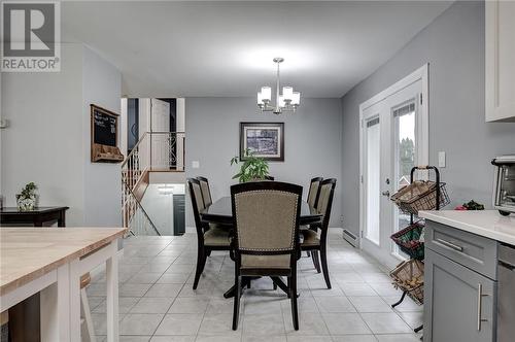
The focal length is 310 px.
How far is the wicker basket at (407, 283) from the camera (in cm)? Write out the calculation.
Edge pixels: (416, 259), (416, 302)
Physical span ≈ 31.0 cm
Span in the image = 302 - 259 = 43 px
Depth = focal length × physical span / span in the image = 310 × 31.0 / 43 = 223.5 cm
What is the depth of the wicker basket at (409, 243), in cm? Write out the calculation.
Edge pixels: (417, 221), (417, 260)
Physical span ≈ 28.8 cm
Span in the image = 260 - 221 = 39 px
Depth = focal length × physical span / span in the image = 310 × 28.8 / 39 = 228.9 cm
